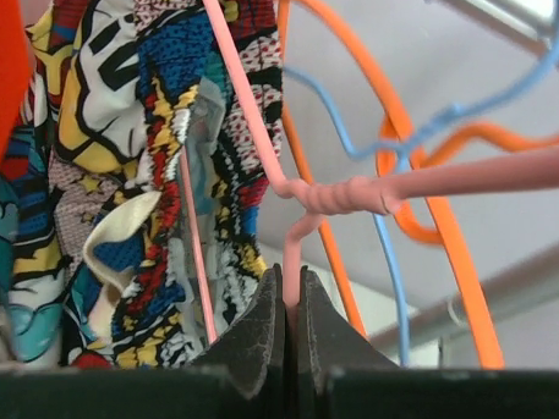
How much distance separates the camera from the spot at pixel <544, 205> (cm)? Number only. 53.0
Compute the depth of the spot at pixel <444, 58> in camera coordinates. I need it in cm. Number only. 41.6
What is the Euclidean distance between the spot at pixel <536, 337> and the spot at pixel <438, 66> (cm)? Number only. 41.4
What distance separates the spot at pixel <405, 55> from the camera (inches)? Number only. 16.7
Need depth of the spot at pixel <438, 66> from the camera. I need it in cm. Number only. 42.4
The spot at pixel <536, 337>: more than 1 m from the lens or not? No
